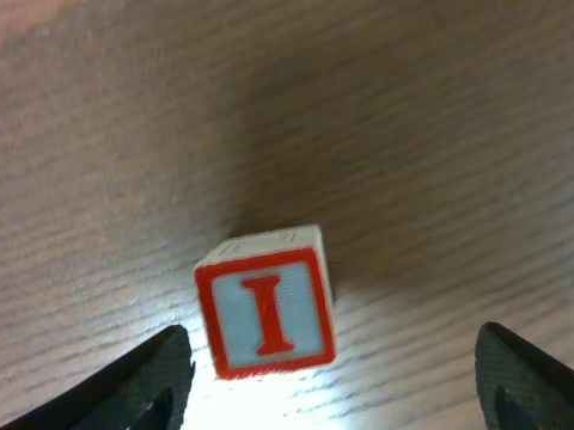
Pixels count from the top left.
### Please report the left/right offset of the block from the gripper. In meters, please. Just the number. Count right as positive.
-0.015

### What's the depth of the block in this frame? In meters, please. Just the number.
0.089

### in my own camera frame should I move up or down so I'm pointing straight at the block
up

